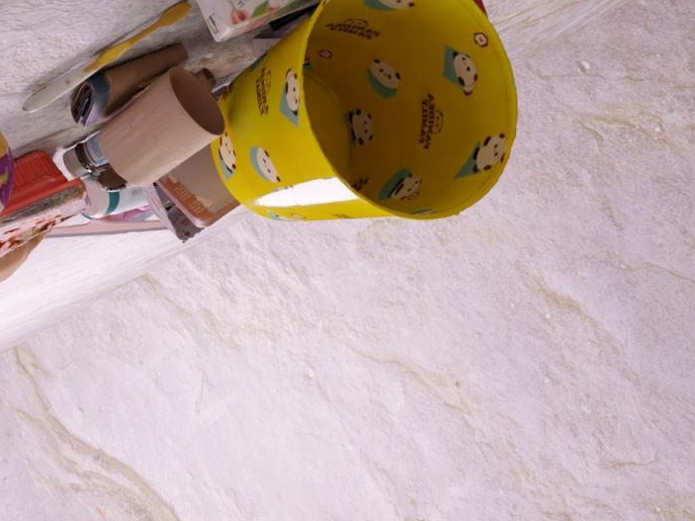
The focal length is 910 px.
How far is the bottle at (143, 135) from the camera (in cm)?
109.4
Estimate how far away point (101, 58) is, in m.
0.837
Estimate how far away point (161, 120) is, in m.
0.901
